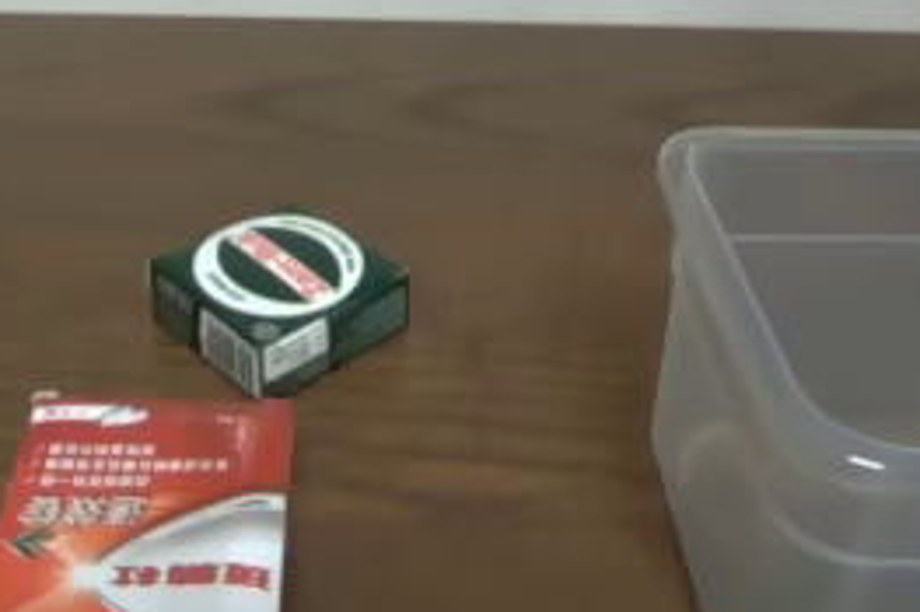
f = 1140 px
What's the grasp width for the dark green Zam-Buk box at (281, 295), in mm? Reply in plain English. Roughly 66 mm.
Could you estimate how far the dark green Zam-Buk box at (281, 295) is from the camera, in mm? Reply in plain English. The camera is 363 mm from the dark green Zam-Buk box at (281, 295).
